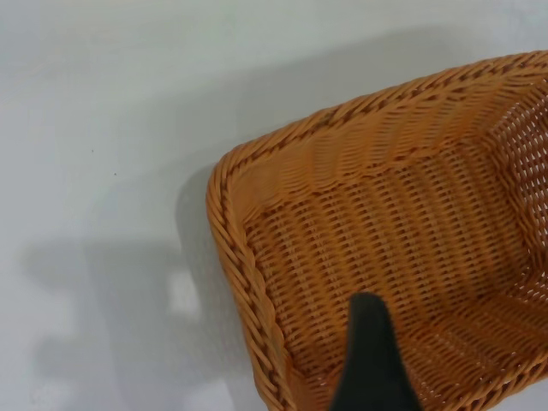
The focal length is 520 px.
(1) If you measured straight from the point at (460,312) to the point at (169,215) with a ruler, what would you get? Reply in plain English.
Solution: Close to 9.2in.
(2) How much distance separates the camera from the point at (511,397)? Reply in plain English.
Solution: Somewhere near 16.4in.
(3) How far is the point at (143,247) from me, looking through this camera? Reply in plain English.
Solution: 14.4in, roughly.
